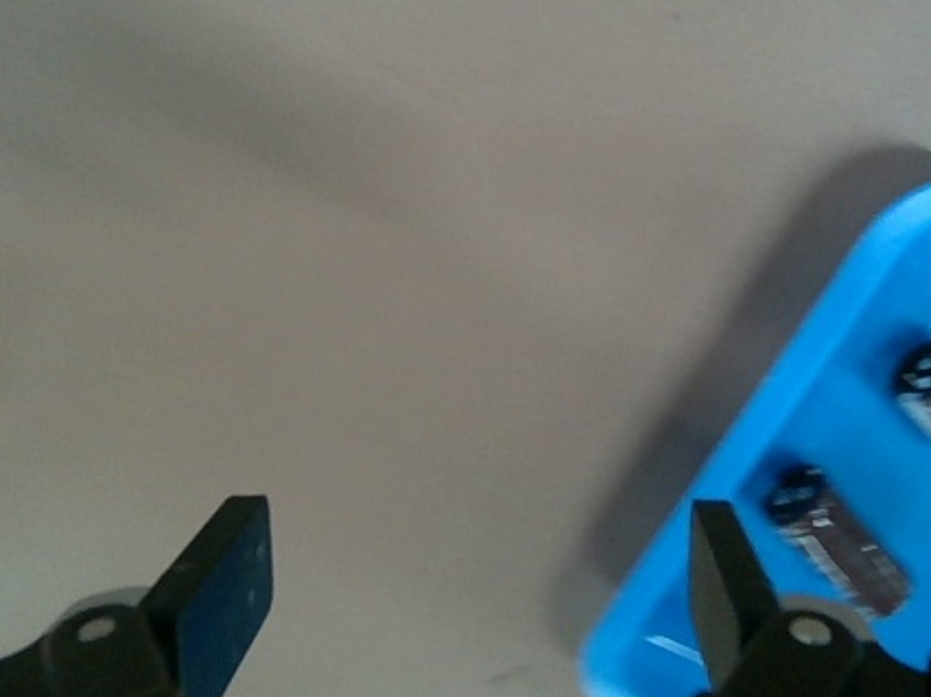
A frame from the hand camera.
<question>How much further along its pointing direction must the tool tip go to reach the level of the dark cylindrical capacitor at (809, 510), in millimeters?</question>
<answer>approx. 152 millimeters</answer>
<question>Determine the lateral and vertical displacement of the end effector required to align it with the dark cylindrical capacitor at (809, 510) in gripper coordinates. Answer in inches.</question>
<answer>right: 4.5 inches and down: 2.2 inches</answer>
